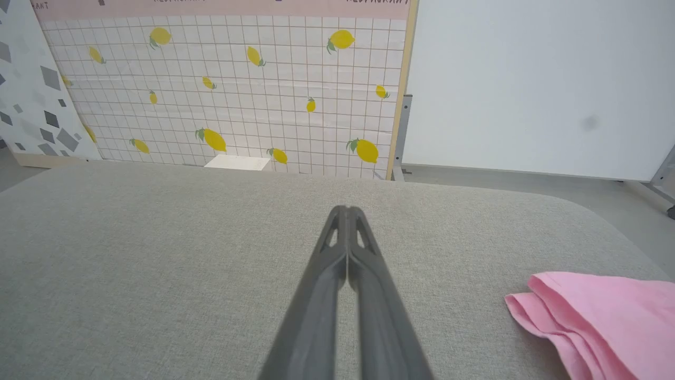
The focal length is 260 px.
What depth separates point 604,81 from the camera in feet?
2.542

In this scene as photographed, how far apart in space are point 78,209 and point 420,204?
18.70 inches

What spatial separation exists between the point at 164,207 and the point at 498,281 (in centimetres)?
41.7

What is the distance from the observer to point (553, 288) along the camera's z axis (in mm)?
219

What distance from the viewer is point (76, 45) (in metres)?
0.776

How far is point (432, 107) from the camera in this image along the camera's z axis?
89.0cm

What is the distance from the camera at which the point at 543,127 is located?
2.873 ft

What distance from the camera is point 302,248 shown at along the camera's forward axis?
0.983ft

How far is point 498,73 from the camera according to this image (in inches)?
31.79

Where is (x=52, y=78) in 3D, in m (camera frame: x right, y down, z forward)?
(-0.978, -0.383, 0.841)

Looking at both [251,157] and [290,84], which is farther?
[251,157]

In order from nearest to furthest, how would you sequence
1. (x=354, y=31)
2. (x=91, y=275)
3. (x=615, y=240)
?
(x=91, y=275), (x=615, y=240), (x=354, y=31)

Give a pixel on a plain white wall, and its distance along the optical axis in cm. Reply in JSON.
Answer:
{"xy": [527, 78], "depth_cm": 80.5}

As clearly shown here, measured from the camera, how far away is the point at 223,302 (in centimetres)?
24.3

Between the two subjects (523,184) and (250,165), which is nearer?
(250,165)

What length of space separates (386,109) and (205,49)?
554 millimetres

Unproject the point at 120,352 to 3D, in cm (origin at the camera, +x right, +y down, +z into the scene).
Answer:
(-17.4, 13.2, 20.2)

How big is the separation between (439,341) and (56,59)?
1.302 meters
